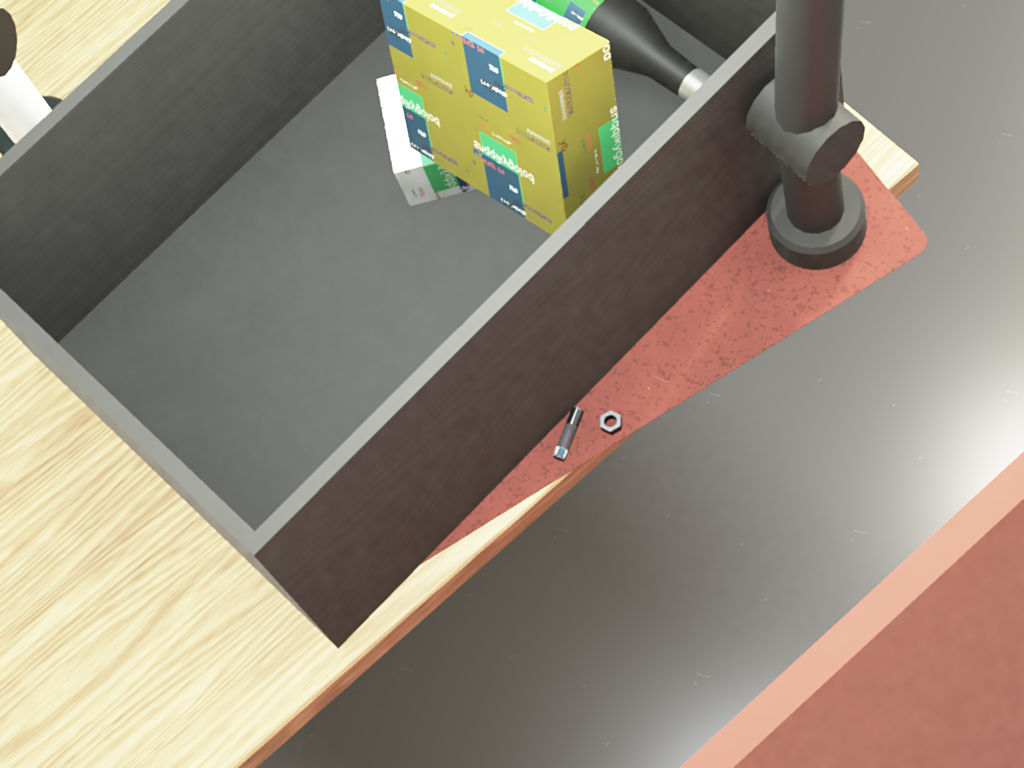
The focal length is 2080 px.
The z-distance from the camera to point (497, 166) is 5.3 feet.
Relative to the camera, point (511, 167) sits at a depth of 5.2 feet.
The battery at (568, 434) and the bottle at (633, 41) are 1.1 feet apart.
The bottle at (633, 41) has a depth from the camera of 5.7 feet.
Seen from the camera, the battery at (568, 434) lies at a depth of 5.4 feet.
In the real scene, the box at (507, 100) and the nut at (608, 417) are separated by 0.9 feet, point to point.
